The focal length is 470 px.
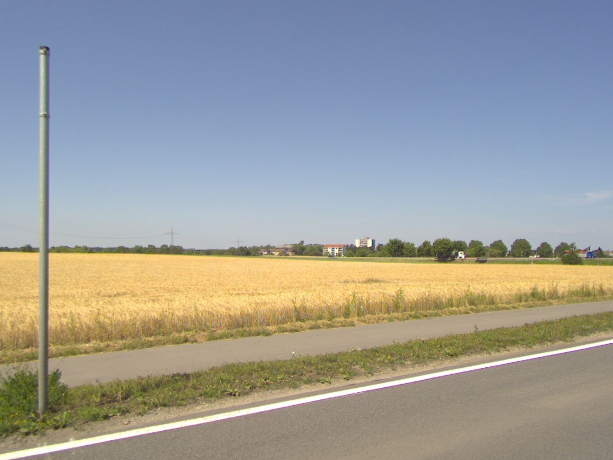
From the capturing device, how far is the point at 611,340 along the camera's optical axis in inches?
315

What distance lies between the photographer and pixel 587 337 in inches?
320

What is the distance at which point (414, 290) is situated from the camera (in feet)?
58.6

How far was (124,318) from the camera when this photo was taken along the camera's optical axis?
11.2 metres

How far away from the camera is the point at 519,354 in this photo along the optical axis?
6.79 meters

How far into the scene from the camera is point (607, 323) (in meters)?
9.83

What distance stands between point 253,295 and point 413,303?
258 inches

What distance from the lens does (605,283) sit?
28355mm

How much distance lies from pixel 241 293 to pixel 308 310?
2.18m

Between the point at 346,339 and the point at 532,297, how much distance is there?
13927 mm

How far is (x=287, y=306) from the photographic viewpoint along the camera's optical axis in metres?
14.4

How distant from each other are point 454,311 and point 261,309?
6946mm

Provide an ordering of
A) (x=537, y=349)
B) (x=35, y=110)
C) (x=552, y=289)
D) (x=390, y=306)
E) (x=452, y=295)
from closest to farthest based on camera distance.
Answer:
1. (x=35, y=110)
2. (x=537, y=349)
3. (x=390, y=306)
4. (x=452, y=295)
5. (x=552, y=289)

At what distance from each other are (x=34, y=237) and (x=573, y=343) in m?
7.68

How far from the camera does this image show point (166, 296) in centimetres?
1383

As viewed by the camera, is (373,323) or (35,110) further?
(373,323)

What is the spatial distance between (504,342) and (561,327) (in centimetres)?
197

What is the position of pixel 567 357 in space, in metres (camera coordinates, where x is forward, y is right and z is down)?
(6.61, 3.47, 1.66)

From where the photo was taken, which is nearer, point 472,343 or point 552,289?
point 472,343

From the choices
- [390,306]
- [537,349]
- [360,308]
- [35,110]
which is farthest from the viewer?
[390,306]

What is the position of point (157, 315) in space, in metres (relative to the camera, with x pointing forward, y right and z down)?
(11.74, -3.81, 2.10)

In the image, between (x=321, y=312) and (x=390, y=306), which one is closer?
(x=321, y=312)

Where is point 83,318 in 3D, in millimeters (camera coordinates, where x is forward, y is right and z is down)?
(10757, -5306, 2020)
